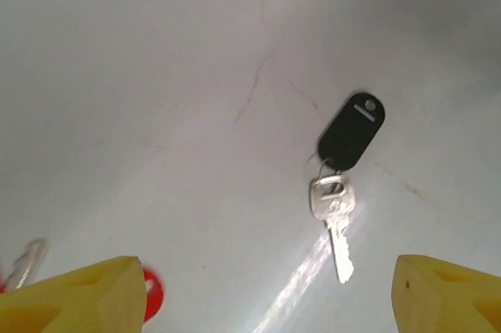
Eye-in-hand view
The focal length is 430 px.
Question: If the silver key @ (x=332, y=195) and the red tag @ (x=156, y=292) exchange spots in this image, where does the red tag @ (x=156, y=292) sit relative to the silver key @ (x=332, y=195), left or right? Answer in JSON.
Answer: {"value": "right"}

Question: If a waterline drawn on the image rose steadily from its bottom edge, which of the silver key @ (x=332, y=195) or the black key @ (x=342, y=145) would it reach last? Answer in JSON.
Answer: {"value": "the black key"}

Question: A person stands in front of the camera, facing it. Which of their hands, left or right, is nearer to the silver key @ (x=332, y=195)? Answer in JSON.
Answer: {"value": "left"}

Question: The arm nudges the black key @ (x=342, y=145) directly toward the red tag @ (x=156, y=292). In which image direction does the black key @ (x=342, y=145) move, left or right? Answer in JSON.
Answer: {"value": "left"}

